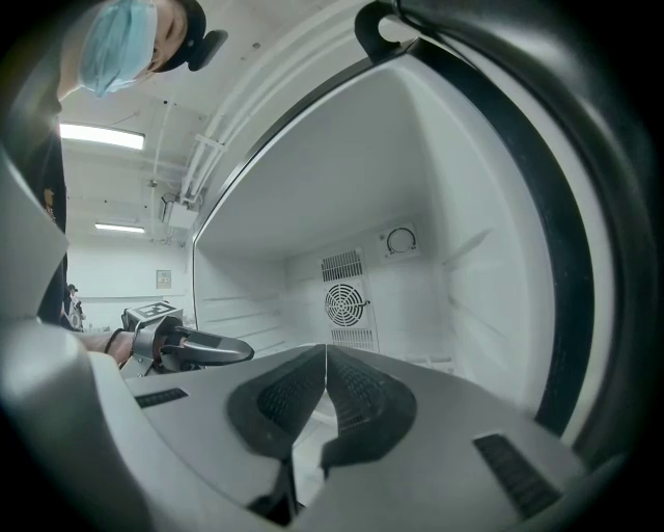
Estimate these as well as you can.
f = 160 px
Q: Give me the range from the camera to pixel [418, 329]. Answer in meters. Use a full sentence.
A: Looking through the camera, pixel [418, 329] is about 0.212 m away.
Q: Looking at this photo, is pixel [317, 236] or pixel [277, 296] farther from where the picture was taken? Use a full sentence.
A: Of pixel [317, 236] and pixel [277, 296], the more remote from the camera is pixel [277, 296].
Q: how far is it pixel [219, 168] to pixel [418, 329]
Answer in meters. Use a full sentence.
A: From pixel [219, 168] to pixel [418, 329] it is 2.696 m.
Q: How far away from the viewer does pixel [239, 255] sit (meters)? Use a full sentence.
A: In camera coordinates, pixel [239, 255] has a depth of 0.310 m.
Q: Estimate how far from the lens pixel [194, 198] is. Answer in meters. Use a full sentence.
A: The range from the camera to pixel [194, 198] is 1.894 m.
